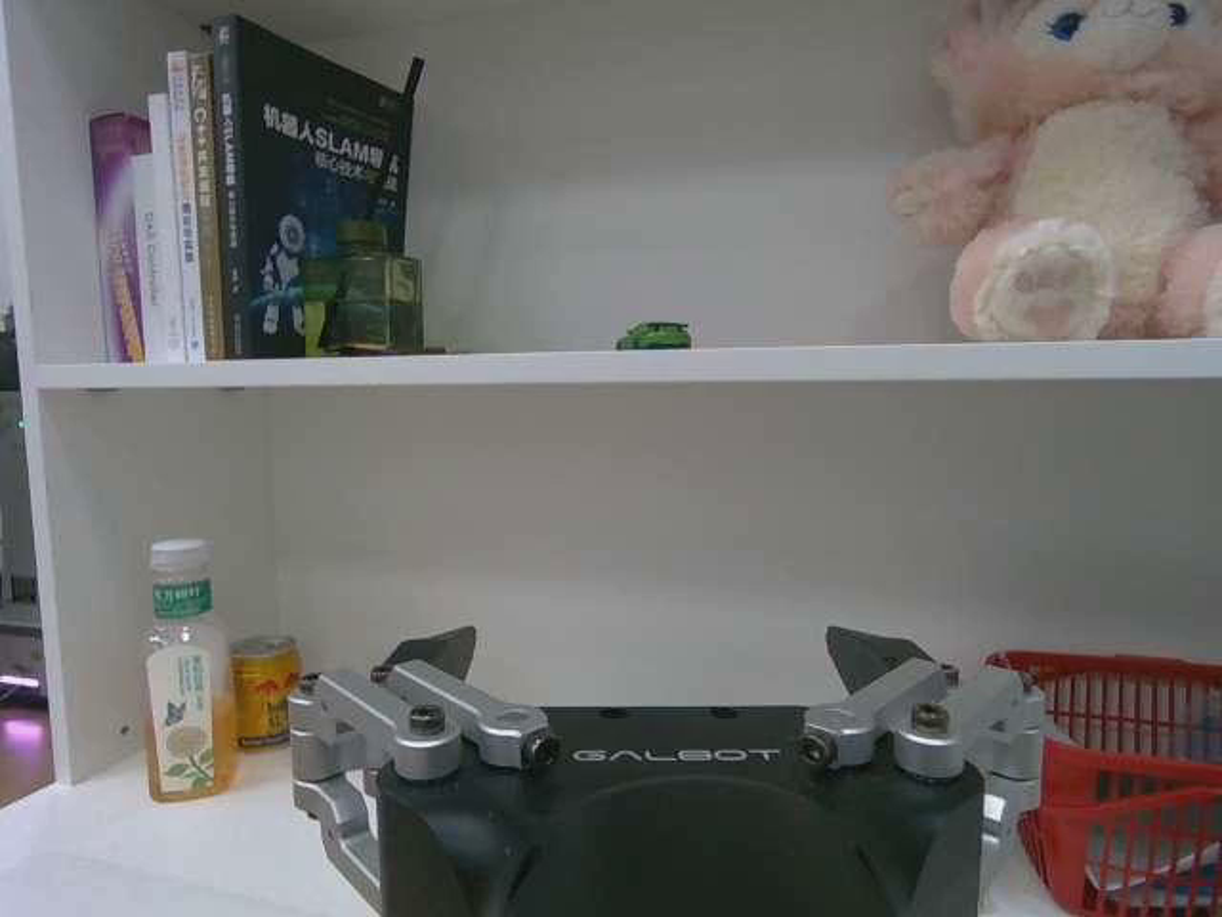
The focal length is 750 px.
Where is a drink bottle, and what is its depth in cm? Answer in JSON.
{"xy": [186, 669], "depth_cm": 57.6}
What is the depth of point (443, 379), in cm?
46.8
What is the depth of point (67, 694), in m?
0.61
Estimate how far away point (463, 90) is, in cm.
69.6
